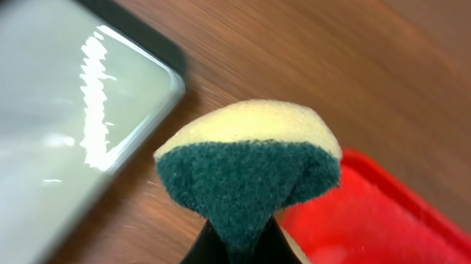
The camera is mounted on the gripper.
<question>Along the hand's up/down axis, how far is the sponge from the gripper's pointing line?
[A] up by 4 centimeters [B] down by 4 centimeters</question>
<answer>A</answer>
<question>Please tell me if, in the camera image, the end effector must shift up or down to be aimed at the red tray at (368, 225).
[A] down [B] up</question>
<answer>A</answer>
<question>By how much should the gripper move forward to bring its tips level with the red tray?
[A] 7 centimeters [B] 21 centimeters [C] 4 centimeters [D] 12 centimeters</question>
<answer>D</answer>
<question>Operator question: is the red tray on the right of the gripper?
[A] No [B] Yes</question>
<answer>B</answer>
